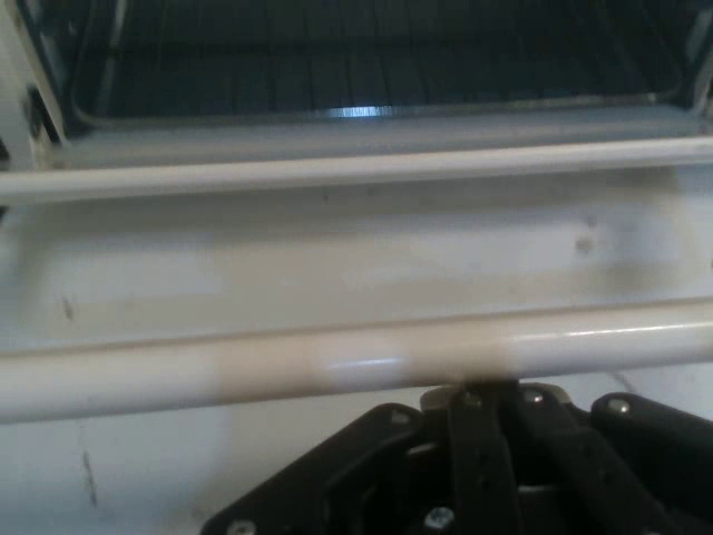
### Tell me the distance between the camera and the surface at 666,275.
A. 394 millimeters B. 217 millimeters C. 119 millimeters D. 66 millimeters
A.

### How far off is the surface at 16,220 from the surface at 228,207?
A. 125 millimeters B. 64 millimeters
A.

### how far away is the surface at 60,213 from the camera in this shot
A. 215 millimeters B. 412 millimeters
B.

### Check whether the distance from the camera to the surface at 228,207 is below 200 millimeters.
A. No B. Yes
A.

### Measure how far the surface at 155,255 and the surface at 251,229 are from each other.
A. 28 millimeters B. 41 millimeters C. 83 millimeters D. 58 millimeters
D.

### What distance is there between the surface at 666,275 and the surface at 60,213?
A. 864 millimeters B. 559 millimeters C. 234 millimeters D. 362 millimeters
D.

